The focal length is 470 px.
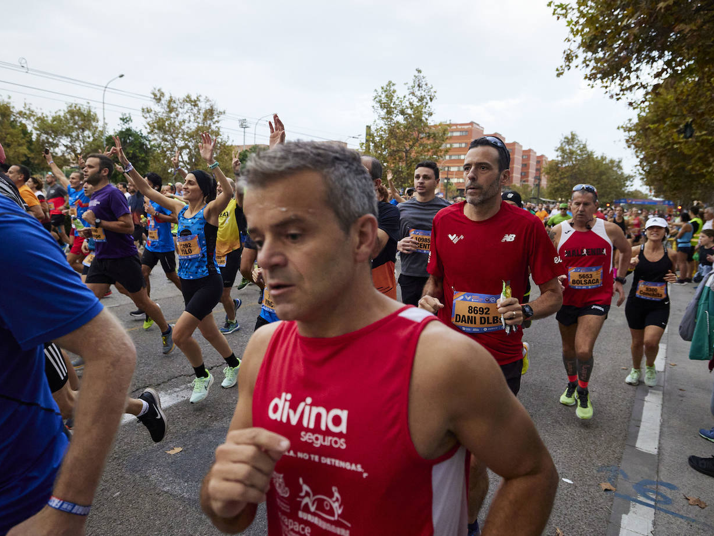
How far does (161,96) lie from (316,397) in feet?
136

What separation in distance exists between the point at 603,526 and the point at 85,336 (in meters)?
3.31

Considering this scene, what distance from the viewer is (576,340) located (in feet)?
16.1

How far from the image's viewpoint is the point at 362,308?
4.07 feet

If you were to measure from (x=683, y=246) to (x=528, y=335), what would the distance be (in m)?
10.9

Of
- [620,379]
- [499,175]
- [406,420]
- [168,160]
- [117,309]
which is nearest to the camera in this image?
[406,420]

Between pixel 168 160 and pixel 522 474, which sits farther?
pixel 168 160

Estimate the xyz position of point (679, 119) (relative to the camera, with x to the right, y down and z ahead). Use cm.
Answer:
(735, -340, 1077)

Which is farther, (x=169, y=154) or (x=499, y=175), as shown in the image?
(x=169, y=154)

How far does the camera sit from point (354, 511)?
43.9 inches

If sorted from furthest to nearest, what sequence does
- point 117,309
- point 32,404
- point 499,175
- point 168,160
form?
point 168,160, point 117,309, point 499,175, point 32,404

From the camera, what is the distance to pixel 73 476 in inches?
46.3

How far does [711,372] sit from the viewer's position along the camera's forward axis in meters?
6.11

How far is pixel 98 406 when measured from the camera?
1214 millimetres

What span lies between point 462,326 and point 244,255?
2.49m

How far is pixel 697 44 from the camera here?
7.29 m

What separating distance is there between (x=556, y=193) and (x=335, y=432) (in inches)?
2646

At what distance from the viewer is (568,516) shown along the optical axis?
3142mm

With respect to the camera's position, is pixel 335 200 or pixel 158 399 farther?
pixel 158 399

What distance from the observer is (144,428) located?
4070 mm

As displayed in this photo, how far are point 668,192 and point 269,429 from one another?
38372mm

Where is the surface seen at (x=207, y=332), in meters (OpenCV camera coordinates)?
(-1.57, 0.67, 4.88)

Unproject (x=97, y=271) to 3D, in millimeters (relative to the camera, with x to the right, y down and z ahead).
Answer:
(-3439, 42, 6126)
